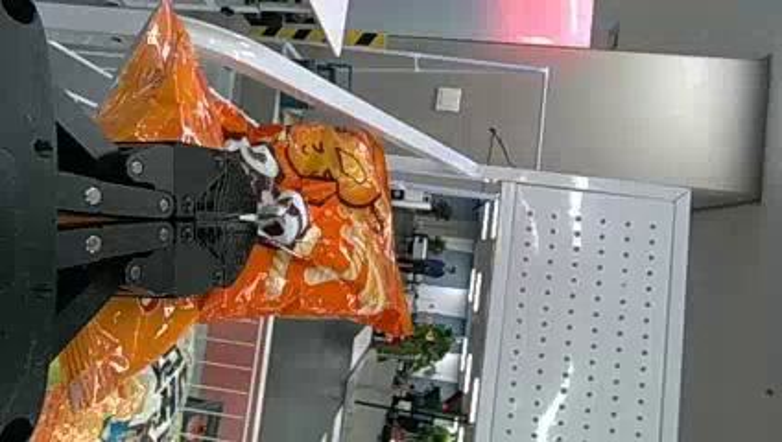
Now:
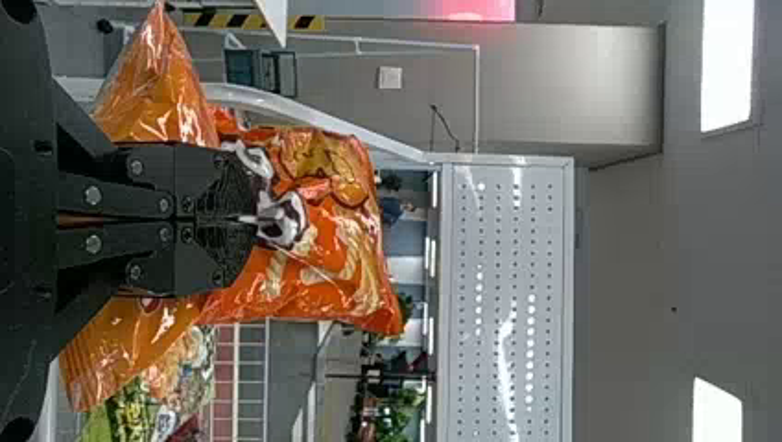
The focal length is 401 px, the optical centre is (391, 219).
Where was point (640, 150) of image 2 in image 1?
[733, 197]
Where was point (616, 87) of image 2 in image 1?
[707, 125]
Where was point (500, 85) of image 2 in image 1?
[569, 114]
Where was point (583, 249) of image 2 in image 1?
hidden
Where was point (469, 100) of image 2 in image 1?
[533, 128]
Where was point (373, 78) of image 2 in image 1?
[430, 99]
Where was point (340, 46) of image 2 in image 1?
[398, 62]
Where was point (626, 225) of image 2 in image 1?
[707, 283]
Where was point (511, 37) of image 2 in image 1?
[585, 65]
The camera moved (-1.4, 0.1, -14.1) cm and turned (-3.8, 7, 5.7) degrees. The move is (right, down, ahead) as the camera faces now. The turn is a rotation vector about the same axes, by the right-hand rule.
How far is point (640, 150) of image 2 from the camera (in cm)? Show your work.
In image 1: (733, 197)
Lens distortion: small
Without the rotation = (733, 197) rotated by (3.8, -7, -5.7) degrees = (654, 144)
Parallax in x = 654 - 640 = 14 px
Pixels from centre = 654 - 391 = 263 px
Depth = (focal length * move right - pixels from centre * move ahead) / parallax = (401 * (-1.4) - 263 * (-14.1)) / 14 = (-561.4 - (-3708.3)) / 14 = 3146.9 / 14 = 224.8 cm
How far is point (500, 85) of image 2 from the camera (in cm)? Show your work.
In image 1: (569, 114)
Lens distortion: small
Without the rotation = (569, 114) rotated by (3.8, -7, -5.7) degrees = (504, 76)
Parallax in y = 76 - 85 = -9 px, too small to triangulate
Depth by eye ~ 221.6 cm
